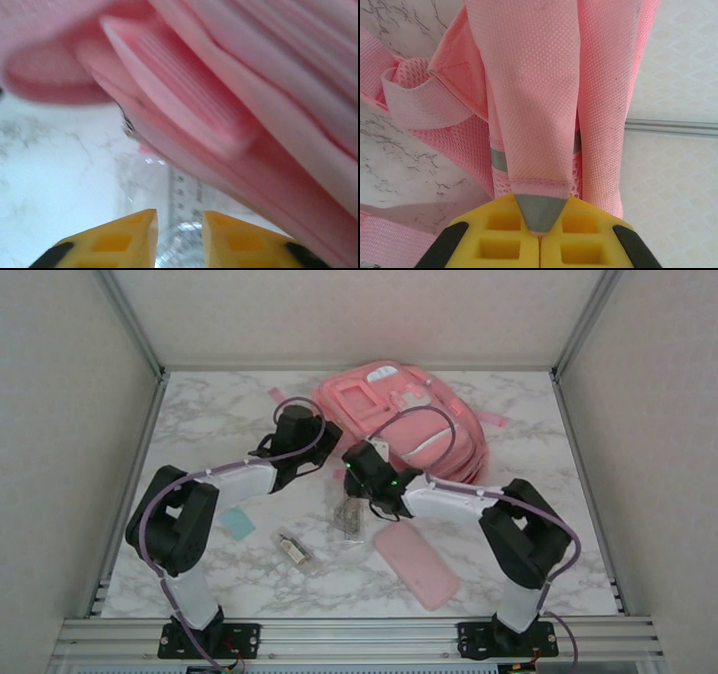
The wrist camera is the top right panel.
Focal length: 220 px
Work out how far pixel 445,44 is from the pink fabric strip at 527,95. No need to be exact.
2 in
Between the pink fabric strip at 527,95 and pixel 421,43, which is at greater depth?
Pixel 421,43
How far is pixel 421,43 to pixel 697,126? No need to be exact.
28 in
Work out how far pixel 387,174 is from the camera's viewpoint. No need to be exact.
6 in
